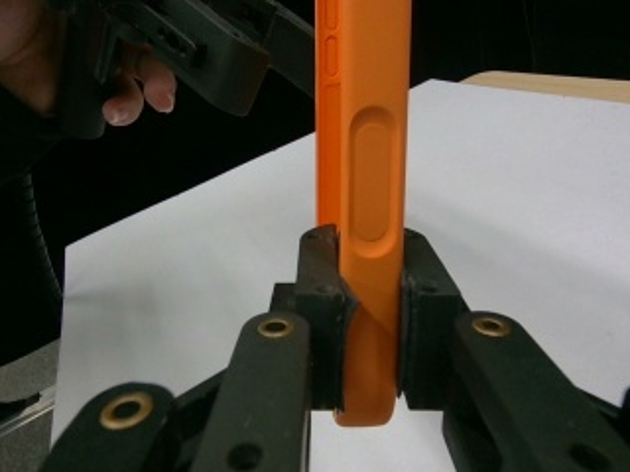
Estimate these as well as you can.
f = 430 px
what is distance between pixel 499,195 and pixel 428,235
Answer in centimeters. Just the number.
6.4
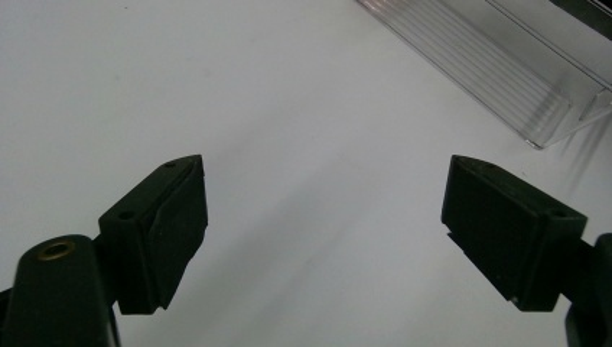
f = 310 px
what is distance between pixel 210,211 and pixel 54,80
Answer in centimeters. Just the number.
14.7
